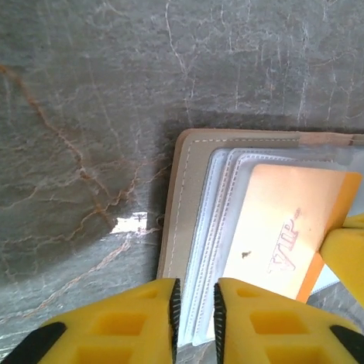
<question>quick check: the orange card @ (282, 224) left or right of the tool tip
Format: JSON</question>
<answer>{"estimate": "right"}</answer>
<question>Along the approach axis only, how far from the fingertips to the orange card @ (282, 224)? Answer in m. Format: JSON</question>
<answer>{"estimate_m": 0.04}</answer>
